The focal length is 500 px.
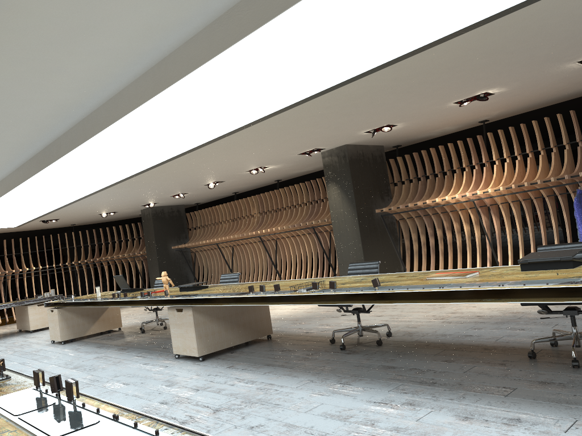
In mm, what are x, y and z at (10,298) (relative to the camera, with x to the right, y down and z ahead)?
(-8388, 2664, 15071)

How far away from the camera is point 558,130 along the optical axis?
40.2 feet

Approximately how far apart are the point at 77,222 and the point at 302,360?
1277 centimetres

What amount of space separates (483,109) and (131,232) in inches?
667

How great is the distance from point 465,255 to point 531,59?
35.0ft

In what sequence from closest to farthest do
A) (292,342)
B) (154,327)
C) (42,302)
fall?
(292,342) < (154,327) < (42,302)

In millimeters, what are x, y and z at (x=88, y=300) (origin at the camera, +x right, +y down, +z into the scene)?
(-3237, 1455, 8074)

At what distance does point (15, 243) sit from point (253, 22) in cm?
2283

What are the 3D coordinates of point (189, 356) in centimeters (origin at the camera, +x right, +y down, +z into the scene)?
(-124, 180, 614)

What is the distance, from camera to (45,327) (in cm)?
1182

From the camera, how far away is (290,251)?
12402mm

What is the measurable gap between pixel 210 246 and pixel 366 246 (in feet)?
21.2

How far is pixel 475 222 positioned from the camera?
8.72 meters

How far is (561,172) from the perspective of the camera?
734 centimetres

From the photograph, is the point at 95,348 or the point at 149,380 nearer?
the point at 149,380

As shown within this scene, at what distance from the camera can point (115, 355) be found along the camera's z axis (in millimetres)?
7023

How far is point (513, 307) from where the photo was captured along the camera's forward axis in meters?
6.21

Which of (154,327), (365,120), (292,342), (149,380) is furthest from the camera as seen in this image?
(154,327)

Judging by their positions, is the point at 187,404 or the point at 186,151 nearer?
the point at 187,404

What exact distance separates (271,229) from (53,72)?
315 inches

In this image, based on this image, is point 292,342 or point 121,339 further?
point 121,339

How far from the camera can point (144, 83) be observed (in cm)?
418

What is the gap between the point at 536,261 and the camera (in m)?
3.56
